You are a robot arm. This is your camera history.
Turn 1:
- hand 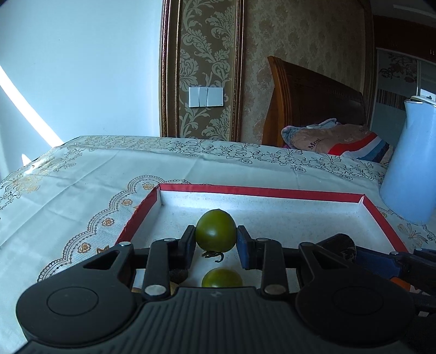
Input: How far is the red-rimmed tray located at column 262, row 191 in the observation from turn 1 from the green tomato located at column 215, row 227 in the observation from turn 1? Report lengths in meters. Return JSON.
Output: {"value_m": 0.143}
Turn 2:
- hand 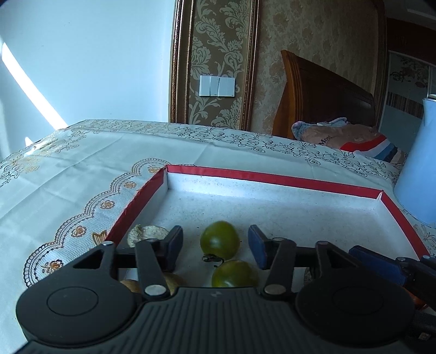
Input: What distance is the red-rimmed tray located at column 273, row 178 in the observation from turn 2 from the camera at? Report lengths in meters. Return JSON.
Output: {"value_m": 0.243}
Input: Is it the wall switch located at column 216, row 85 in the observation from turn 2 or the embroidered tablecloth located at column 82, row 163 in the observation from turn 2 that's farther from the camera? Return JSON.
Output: {"value": "wall switch"}
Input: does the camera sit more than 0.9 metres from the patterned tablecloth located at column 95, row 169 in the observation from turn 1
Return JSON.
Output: {"value": false}
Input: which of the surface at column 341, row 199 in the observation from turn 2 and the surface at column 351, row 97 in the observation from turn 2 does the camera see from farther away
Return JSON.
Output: {"value": "surface at column 351, row 97 in the observation from turn 2"}
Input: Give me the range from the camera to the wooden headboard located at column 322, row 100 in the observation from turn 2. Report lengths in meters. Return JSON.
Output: {"value_m": 1.138}
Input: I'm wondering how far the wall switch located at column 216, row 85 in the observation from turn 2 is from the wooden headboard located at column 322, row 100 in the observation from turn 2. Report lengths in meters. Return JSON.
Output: {"value_m": 0.779}
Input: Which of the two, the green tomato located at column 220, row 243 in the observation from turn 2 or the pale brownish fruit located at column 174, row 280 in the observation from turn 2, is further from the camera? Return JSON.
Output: {"value": "green tomato"}
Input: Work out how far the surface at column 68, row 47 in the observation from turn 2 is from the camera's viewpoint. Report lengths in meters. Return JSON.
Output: {"value_m": 0.489}
